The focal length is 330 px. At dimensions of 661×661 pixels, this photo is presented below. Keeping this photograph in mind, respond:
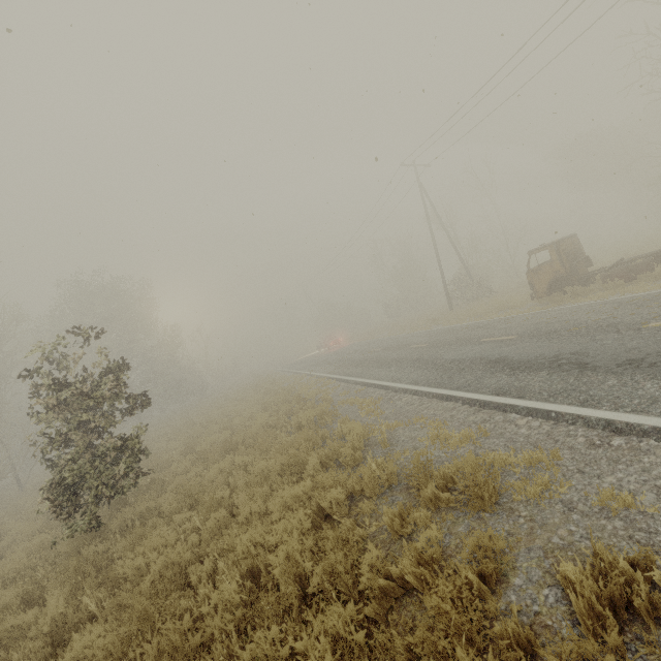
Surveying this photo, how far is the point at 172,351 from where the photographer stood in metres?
31.1

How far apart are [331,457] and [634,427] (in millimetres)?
5026

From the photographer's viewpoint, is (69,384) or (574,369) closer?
(574,369)

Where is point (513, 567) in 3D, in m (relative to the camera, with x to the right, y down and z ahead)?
(1.75, 2.26, 3.15)

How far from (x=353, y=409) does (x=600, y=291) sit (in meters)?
10.4

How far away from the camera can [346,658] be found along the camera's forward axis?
2.64 metres

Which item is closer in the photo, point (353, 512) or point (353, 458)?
point (353, 512)

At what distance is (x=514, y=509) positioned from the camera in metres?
3.84

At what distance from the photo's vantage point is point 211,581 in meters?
4.54

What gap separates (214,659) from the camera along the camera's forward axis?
348 cm

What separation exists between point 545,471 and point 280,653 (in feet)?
12.0

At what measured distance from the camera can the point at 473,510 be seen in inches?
159

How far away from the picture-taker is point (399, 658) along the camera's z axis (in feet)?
8.87

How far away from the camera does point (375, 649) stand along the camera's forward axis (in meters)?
3.03

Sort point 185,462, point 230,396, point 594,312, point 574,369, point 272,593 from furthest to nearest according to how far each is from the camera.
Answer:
point 230,396, point 185,462, point 594,312, point 574,369, point 272,593

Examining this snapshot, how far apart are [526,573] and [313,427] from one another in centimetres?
741

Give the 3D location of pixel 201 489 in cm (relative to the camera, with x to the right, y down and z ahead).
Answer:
(-316, 390, 813)

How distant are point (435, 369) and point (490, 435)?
194 inches

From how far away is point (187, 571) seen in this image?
16.7ft

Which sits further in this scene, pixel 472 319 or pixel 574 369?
pixel 472 319

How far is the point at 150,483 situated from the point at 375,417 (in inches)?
281

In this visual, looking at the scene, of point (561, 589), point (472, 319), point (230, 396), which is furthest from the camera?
point (230, 396)

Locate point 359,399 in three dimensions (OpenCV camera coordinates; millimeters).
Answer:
(1003, 2340, 11258)
